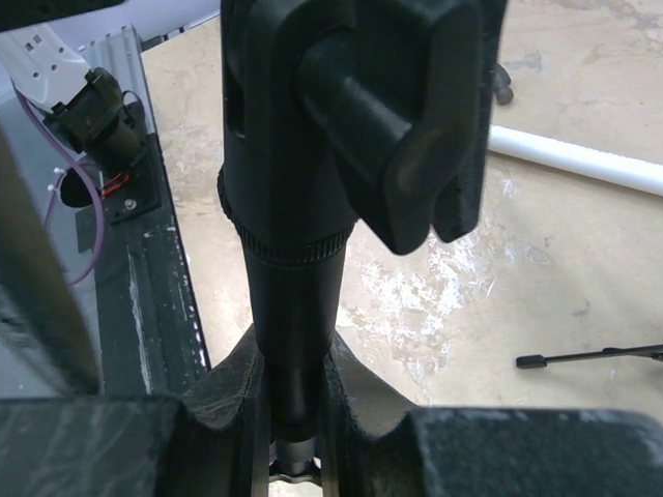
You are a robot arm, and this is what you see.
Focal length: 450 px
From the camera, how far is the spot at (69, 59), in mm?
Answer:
~438 mm
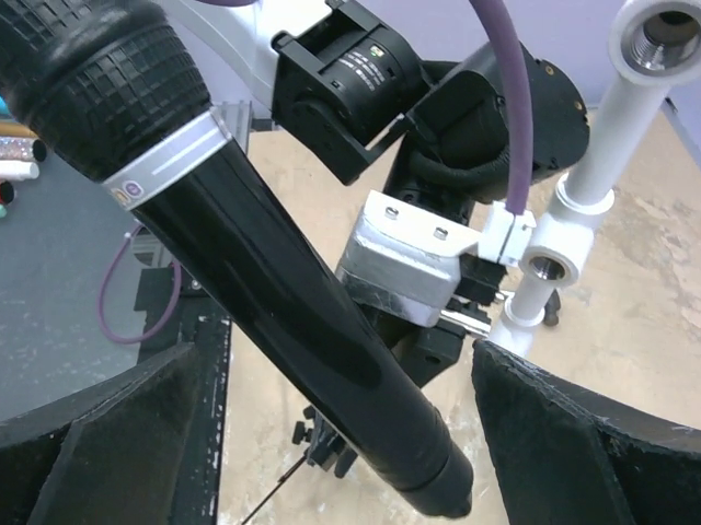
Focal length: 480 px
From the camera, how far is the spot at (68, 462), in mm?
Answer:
~74 mm
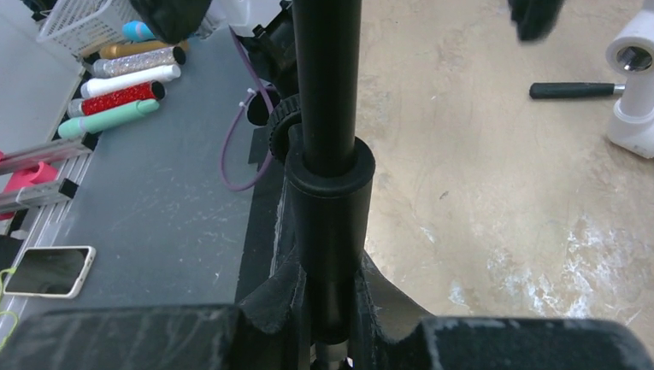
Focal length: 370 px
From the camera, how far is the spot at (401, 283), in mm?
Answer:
~386 mm
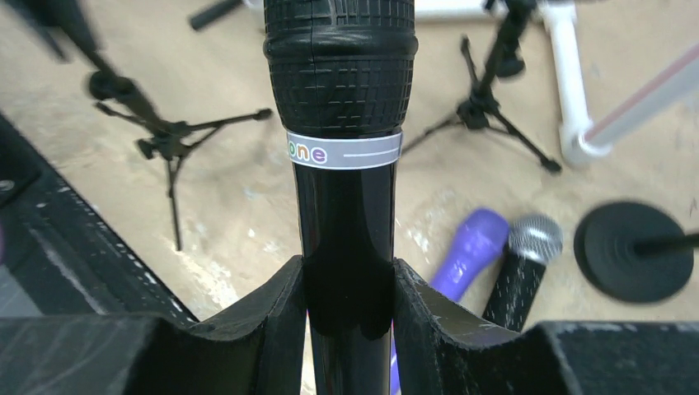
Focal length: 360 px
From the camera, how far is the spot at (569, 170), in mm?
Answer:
~398 mm
